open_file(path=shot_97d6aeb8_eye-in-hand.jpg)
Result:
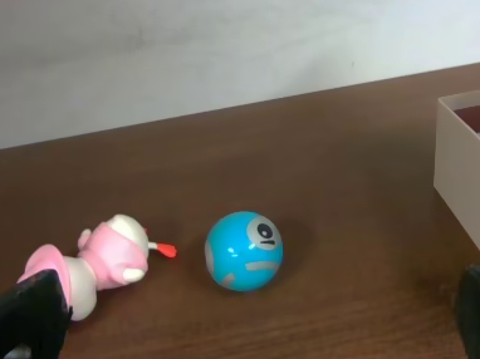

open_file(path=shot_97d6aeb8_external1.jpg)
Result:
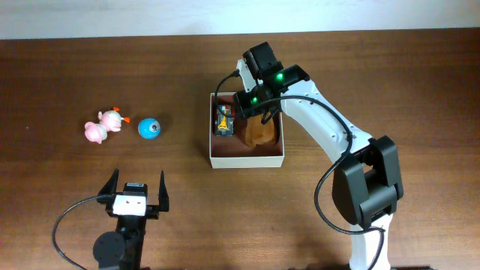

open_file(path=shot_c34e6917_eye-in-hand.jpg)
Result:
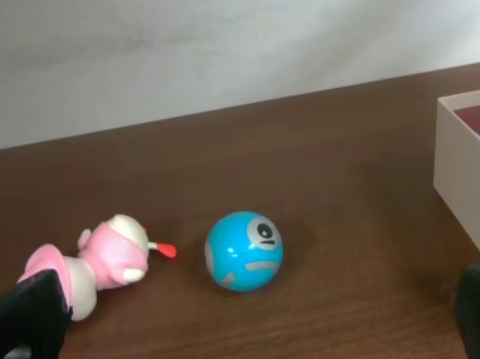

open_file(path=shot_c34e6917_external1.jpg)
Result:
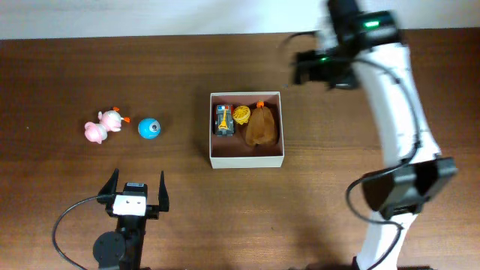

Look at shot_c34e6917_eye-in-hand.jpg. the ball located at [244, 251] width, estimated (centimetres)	6
